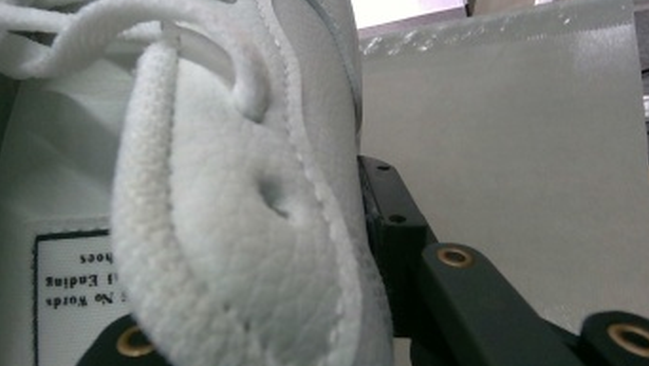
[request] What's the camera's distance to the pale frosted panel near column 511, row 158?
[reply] 0.203 m
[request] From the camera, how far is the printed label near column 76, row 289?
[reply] 0.092 m
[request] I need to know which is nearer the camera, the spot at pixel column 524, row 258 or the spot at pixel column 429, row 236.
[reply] the spot at pixel column 429, row 236
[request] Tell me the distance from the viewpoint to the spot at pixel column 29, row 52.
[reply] 0.085 m
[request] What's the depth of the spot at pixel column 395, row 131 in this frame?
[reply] 0.245 m
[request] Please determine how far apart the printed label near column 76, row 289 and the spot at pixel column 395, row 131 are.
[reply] 0.189 m
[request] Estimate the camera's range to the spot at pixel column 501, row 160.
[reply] 0.205 m
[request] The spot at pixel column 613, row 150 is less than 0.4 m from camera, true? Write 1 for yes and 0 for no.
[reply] 1
